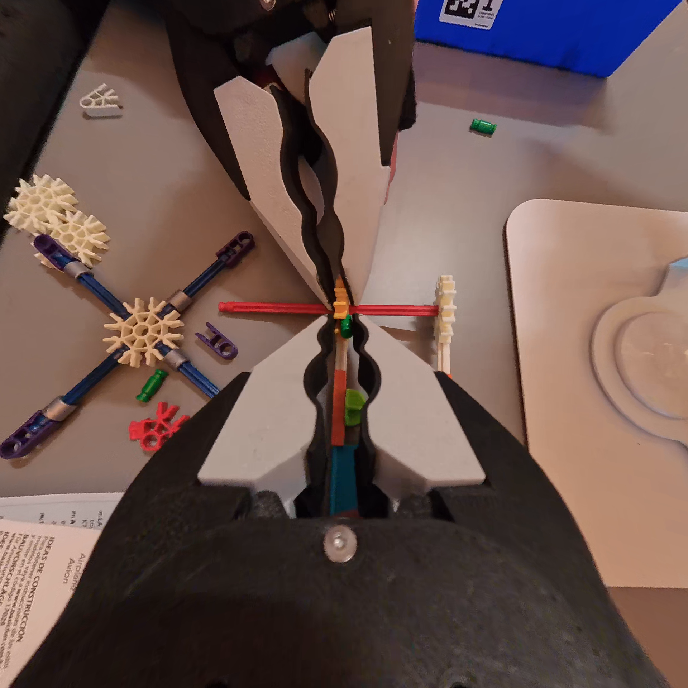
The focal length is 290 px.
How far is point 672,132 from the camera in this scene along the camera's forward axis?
227 millimetres

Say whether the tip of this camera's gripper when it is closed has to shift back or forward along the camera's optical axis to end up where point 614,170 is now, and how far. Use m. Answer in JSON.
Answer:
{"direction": "forward", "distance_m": 0.062}

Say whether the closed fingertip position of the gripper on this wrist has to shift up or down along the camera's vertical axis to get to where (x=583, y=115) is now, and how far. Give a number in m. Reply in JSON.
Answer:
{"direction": "up", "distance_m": 0.164}

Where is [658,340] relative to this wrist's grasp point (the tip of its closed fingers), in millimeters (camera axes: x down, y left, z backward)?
(13, -185, -18)

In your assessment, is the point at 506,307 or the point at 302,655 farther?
the point at 506,307

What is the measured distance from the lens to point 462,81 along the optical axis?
0.744 ft

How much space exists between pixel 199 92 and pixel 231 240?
0.223 feet

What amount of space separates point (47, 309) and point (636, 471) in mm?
337

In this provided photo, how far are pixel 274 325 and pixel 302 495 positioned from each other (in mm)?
92

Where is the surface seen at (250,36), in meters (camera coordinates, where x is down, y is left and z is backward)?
(-0.110, 0.034, -0.103)

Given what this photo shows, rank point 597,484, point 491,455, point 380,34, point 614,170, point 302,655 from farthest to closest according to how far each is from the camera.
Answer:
point 614,170 → point 597,484 → point 380,34 → point 491,455 → point 302,655

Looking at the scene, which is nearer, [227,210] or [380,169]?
[380,169]

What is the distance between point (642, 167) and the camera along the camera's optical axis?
0.710 ft

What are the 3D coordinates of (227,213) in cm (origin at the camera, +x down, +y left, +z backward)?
(-8.4, 7.5, -18.4)

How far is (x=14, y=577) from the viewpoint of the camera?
0.11 meters

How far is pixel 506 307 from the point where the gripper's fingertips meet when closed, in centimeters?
10.6

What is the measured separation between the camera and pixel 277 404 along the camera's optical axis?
8.2cm

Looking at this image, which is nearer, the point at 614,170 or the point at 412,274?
the point at 412,274

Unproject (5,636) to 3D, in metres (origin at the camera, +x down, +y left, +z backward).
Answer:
(0.110, 0.127, -0.108)

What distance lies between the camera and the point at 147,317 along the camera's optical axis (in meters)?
0.16

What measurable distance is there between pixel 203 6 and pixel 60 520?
21.9 centimetres

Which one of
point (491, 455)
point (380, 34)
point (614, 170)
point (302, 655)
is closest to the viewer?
point (302, 655)

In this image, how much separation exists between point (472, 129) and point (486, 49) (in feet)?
0.26

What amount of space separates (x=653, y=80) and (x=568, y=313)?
242mm

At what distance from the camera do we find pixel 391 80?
10.1 centimetres

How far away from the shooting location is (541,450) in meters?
0.16

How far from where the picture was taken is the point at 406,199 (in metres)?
0.20
